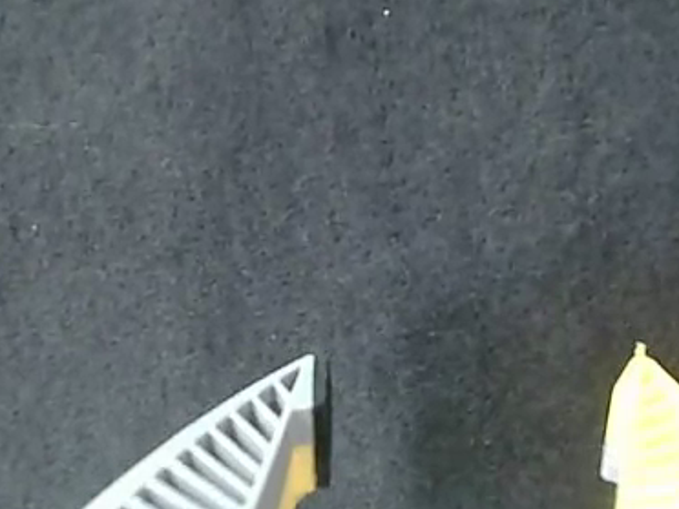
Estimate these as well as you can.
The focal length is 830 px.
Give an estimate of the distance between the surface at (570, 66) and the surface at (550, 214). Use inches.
0.9 inches.

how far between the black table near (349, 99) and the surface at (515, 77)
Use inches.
1.1 inches.

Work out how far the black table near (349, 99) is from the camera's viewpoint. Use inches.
5.6 inches.

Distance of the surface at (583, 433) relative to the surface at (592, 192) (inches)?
1.5 inches.

